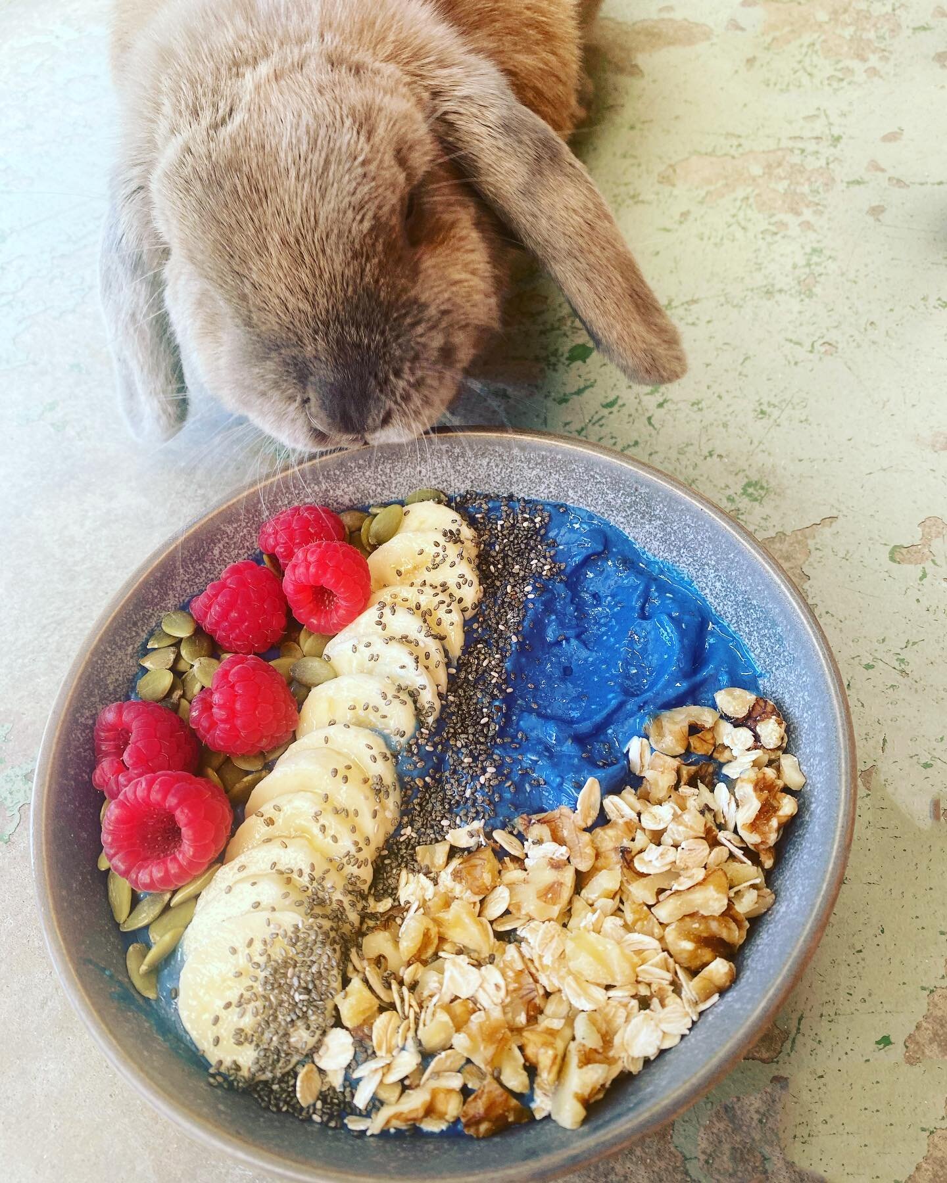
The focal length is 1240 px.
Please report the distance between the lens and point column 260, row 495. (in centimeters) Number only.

25.3

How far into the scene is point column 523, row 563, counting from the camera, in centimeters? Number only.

25.1

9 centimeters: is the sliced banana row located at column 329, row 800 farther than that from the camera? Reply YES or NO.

YES.

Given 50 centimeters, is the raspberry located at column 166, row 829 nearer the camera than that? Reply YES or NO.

YES.

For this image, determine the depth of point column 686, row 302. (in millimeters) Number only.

315

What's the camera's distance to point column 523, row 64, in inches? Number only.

10.2

